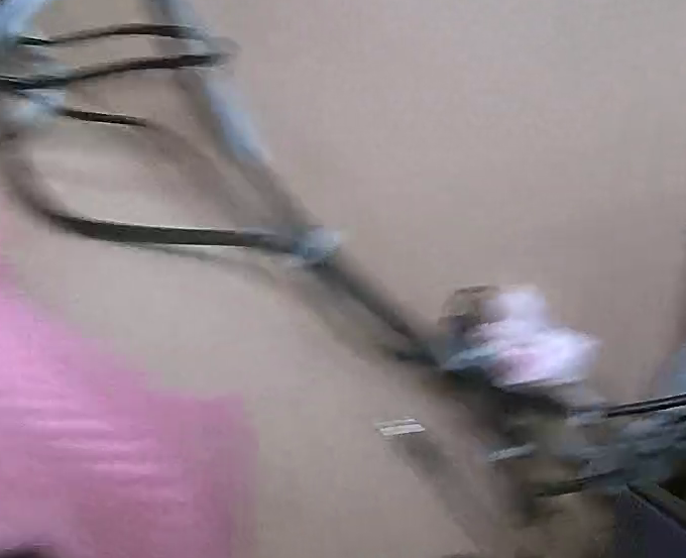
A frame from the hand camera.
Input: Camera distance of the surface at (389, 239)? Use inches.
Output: 14.3 in from the camera.
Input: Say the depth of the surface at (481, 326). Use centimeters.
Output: About 36.1 cm from the camera.
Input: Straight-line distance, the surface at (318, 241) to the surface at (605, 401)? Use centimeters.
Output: It's about 17.8 cm.
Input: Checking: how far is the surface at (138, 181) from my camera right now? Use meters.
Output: Looks like 0.344 m.
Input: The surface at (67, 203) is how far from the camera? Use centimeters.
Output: About 30.0 cm from the camera.
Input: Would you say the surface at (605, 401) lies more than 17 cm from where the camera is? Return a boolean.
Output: True
